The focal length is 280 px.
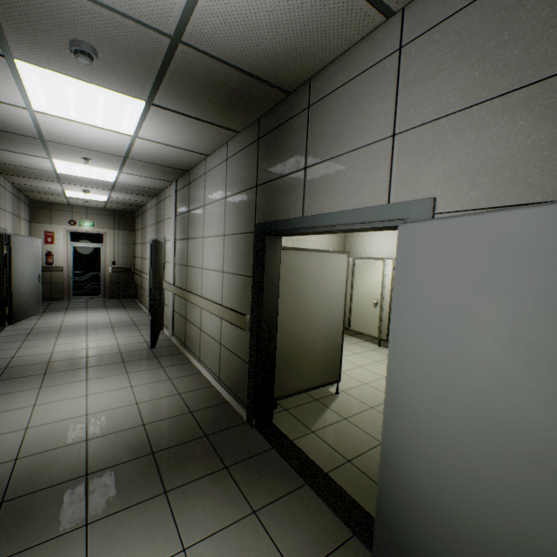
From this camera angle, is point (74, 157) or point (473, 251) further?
point (74, 157)

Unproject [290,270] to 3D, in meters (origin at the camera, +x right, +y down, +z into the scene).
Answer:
(0.14, -0.10, 3.22)

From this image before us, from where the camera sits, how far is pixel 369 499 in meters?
2.17

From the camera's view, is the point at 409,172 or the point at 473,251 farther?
the point at 409,172

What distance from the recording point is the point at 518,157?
3.85ft

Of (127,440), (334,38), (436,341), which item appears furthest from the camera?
(127,440)

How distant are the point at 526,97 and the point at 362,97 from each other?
0.94 meters

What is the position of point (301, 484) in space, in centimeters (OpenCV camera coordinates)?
(19, 169, 229)

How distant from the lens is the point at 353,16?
1656 mm

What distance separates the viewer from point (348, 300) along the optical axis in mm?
6871

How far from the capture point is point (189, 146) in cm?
379

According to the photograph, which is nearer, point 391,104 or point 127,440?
point 391,104

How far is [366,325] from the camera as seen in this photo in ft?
21.1

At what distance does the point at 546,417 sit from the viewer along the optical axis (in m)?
0.88

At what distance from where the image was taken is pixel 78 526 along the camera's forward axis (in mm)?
1851

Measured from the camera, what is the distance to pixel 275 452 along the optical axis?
265cm

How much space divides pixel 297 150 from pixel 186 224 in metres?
3.26

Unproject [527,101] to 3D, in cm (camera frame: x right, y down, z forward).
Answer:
(103, -73, 115)

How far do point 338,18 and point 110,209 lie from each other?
10.5m

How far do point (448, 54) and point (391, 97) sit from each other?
324 mm

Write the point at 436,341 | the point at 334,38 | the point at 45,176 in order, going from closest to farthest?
the point at 436,341, the point at 334,38, the point at 45,176

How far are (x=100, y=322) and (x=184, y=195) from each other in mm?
4216

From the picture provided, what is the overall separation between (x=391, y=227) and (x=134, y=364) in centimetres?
449
